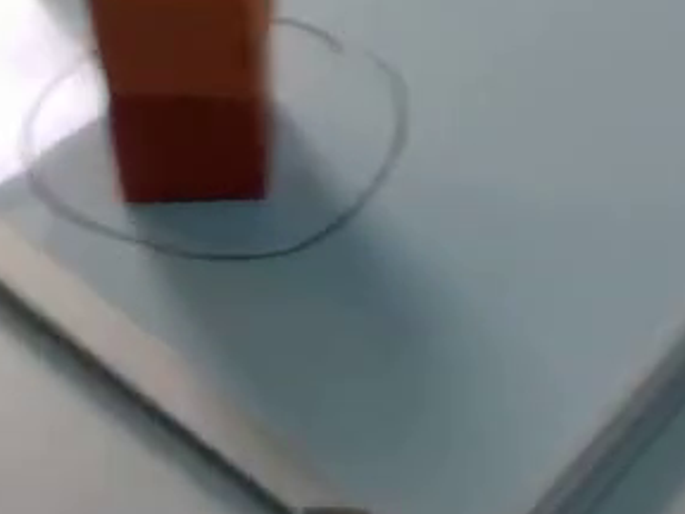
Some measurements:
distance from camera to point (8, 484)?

~43.8 cm

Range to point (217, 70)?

~44.7 cm

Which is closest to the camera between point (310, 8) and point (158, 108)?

Point (158, 108)

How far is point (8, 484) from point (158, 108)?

~12.5 cm

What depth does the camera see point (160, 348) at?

~46.4 cm

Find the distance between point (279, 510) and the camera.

~43.0 cm

